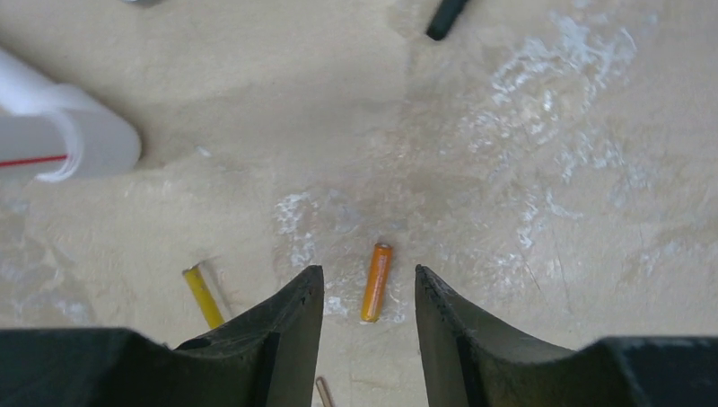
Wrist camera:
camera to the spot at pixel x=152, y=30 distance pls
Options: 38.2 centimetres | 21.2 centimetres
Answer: 21.2 centimetres
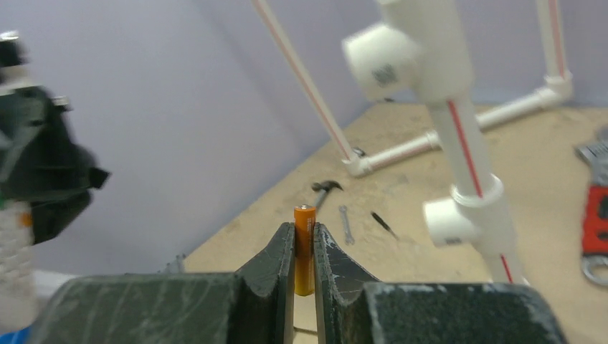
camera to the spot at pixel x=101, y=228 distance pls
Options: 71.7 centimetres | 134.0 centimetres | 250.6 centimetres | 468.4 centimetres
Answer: 71.7 centimetres
